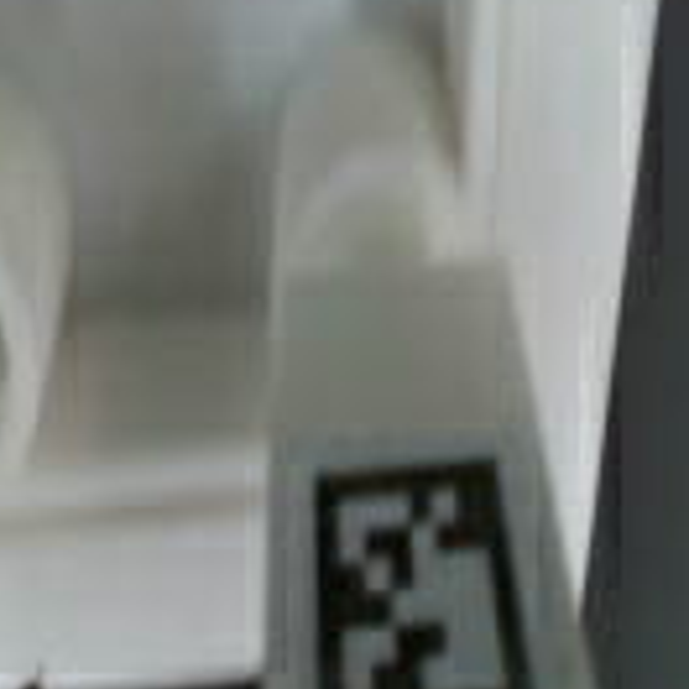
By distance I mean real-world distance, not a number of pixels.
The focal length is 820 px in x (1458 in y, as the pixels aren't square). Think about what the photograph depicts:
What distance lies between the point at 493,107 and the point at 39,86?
3.00 inches

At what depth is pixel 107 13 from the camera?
136 millimetres

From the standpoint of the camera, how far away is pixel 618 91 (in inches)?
4.62

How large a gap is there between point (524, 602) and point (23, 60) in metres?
0.099

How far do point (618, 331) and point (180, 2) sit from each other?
0.303 ft

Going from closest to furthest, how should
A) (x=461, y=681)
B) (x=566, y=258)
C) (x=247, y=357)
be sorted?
(x=461, y=681) < (x=566, y=258) < (x=247, y=357)

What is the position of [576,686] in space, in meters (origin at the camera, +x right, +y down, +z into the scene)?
(0.022, 0.018, 0.078)

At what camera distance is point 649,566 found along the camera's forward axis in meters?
0.187

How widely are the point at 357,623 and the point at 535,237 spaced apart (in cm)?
5.6

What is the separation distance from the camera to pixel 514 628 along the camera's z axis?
0.267 ft

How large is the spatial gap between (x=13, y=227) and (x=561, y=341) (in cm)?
8.6

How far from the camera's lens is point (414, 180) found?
120mm

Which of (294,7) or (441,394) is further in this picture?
(294,7)

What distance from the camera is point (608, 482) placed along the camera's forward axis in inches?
7.02

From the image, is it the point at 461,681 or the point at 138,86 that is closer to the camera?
the point at 461,681

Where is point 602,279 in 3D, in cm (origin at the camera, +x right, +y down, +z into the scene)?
(4.0, -0.6, 12.8)

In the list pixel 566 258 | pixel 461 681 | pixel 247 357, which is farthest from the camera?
pixel 247 357

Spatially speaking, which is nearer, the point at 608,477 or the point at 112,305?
the point at 112,305

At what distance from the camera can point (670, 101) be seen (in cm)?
15.0

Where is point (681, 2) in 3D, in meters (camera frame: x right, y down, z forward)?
(0.058, -0.033, 0.144)

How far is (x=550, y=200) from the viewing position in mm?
123

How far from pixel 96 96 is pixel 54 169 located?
0.033 ft

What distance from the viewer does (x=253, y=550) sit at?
0.141 m
